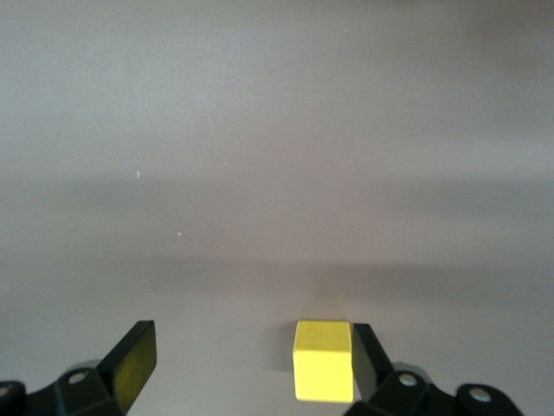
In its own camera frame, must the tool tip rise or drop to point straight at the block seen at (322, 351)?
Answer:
down
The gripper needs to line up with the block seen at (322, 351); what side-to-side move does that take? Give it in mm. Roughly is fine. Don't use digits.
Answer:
forty-eight millimetres to the right
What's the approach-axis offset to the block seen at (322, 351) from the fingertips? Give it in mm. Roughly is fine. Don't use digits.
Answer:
one hundred nine millimetres
